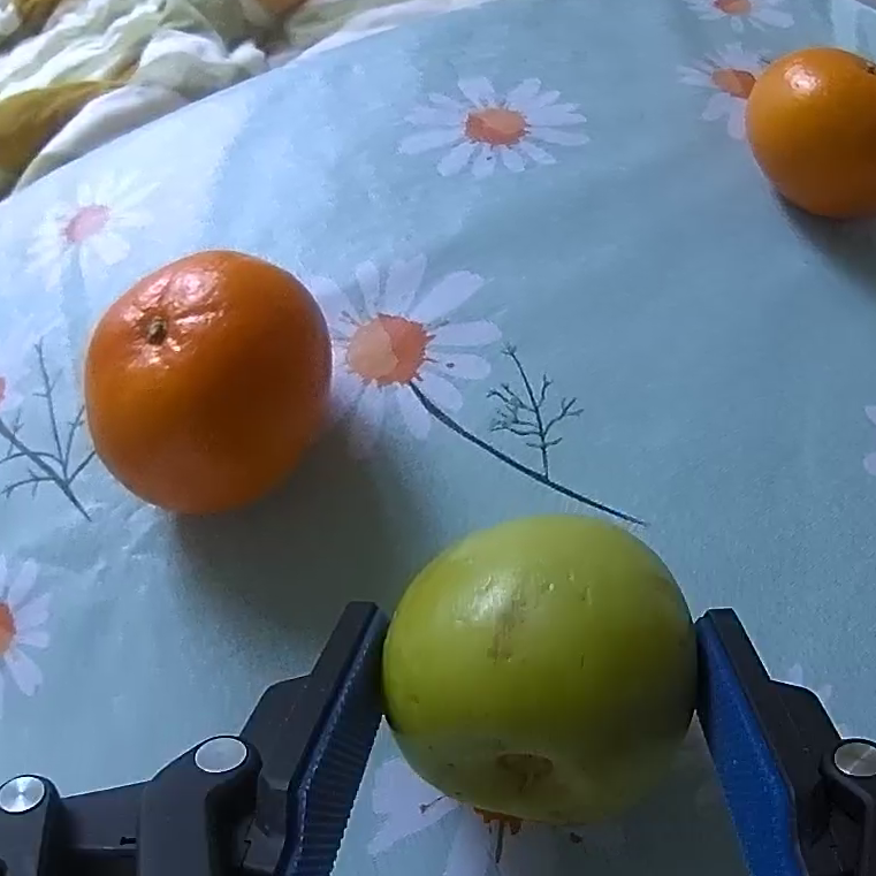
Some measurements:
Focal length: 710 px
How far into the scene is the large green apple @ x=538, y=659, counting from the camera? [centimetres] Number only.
9.3
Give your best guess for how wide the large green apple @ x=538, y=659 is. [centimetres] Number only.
4.7
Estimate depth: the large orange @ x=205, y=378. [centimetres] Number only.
12.3
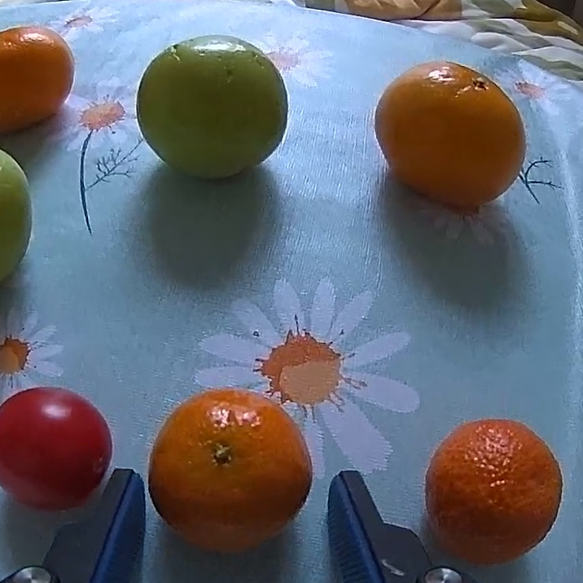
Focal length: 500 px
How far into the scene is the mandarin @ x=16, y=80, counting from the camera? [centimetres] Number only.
17.3
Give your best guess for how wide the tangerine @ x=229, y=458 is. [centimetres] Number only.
3.5
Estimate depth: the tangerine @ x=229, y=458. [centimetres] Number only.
9.9
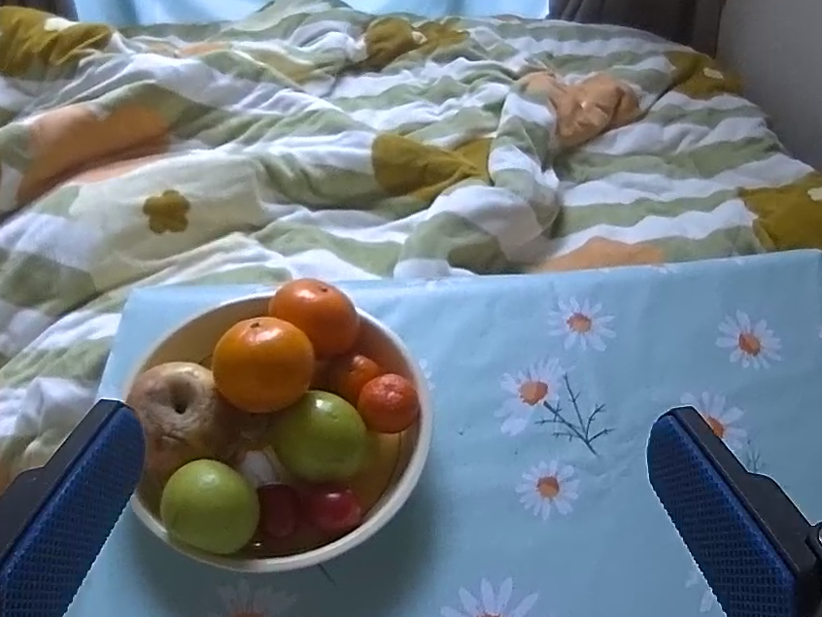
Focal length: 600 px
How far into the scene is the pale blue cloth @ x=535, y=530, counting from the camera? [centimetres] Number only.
32.1
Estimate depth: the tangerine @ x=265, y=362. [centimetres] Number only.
31.3
